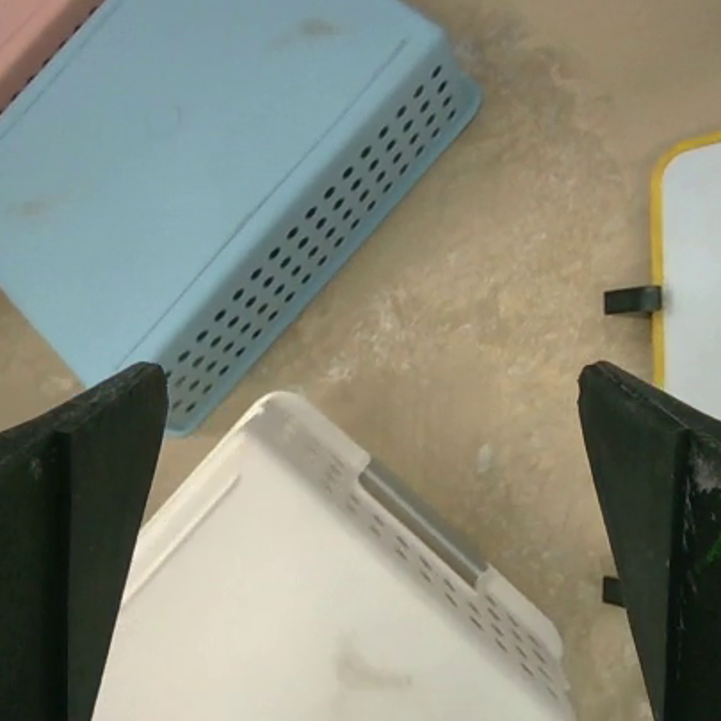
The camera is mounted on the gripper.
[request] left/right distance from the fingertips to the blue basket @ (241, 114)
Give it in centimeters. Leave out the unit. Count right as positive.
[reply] -7.2
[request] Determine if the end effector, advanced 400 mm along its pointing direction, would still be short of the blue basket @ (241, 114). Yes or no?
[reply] No
